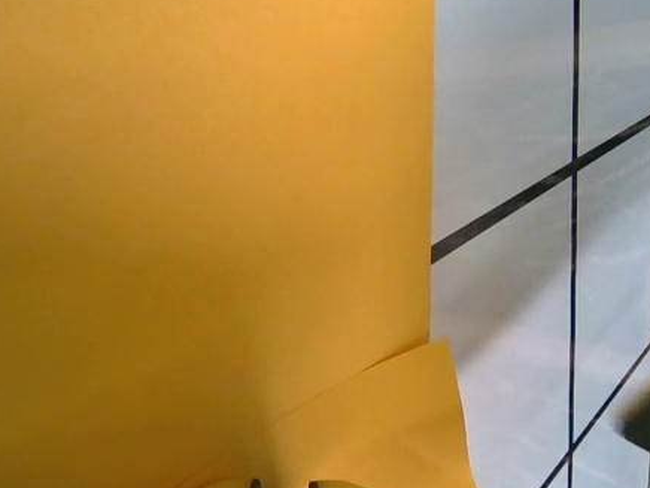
Relative to the camera, the point at (586, 167) is deeper than the point at (449, 299) by 5 centimeters.
The distance from the camera to the point at (442, 366) minus the distance to the point at (161, 427) comes out to 5 centimeters.
From the viewpoint of this photo, the point at (257, 302) is 9 centimeters away.
Relative to the camera, the point at (55, 94) sits at a depth of 6 centimeters.
Relative to the camera, the point at (219, 479) sits at a depth of 9 centimeters.
